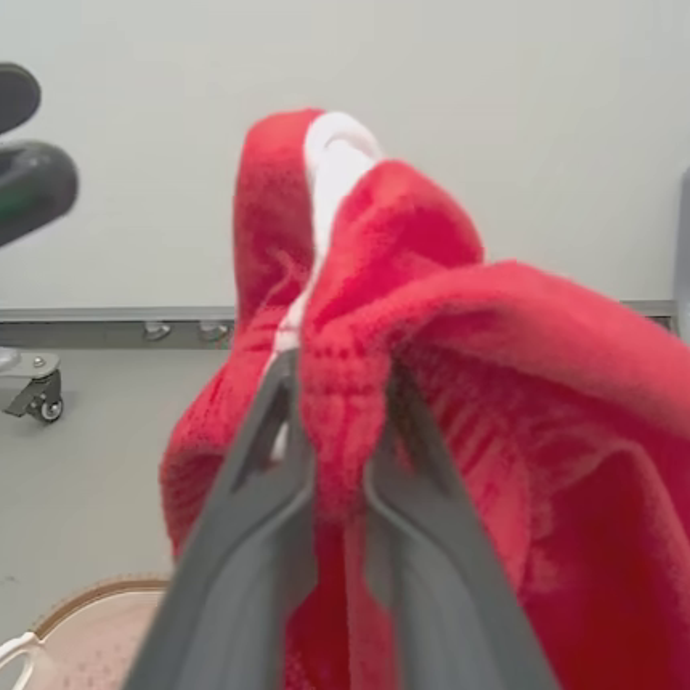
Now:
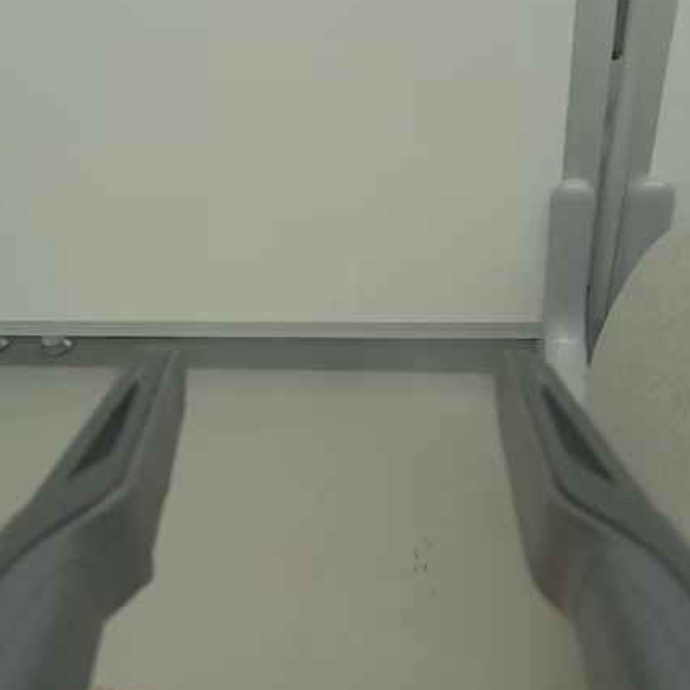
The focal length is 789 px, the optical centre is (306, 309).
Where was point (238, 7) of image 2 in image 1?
[390, 14]
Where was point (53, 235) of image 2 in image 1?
[217, 227]
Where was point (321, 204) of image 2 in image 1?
[463, 191]
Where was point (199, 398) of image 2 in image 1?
hidden
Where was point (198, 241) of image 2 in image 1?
hidden
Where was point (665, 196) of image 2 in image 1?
out of view
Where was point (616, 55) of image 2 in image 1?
out of view
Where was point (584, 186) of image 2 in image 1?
out of view
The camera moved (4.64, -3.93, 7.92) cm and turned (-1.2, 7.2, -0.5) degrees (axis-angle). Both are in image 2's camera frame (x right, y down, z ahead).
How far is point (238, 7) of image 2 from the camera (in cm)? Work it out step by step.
In image 1: (390, 14)
Lens distortion: small
Without the rotation = (390, 14) rotated by (1.2, -7.2, 0.5) degrees = (293, -3)
Parallax in x = 293 - 238 = 55 px
Pixels from centre = 293 - 306 = -13 px
Depth = (focal length * move right - pixels from centre * move ahead) / parallax = (789 * 4.64 - (-13) * 7.92) / 55 = (3660.96 - (-102.96)) / 55 = 3763.92 / 55 = 68.4 cm
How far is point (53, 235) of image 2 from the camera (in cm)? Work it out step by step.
In image 1: (217, 227)
Lens distortion: small
Without the rotation = (217, 227) rotated by (1.2, -7.2, 0.5) degrees = (115, 207)
Parallax in x = 115 - 53 = 62 px
Pixels from centre = 115 - 306 = -191 px
Depth = (focal length * move right - pixels from centre * move ahead) / parallax = (789 * 4.64 - (-191) * 7.92) / 62 = (3660.96 - (-1512.72)) / 62 = 5173.68 / 62 = 83.4 cm
